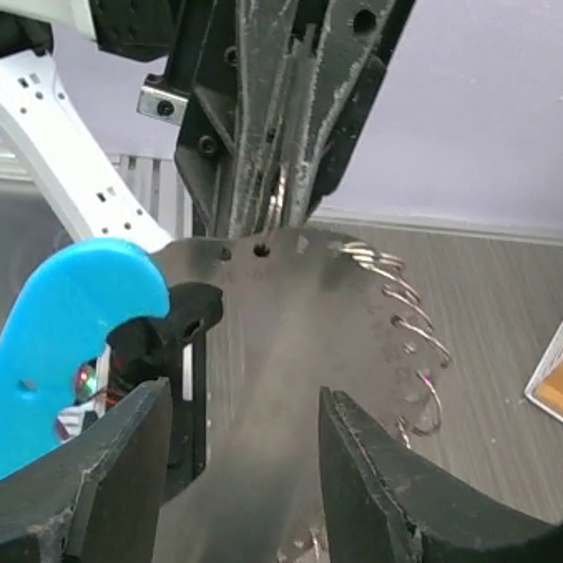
gripper has to go left to reach the blue handle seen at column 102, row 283?
Yes
how far do I still have to push forward to be even with the blue handle
About 1.2 inches
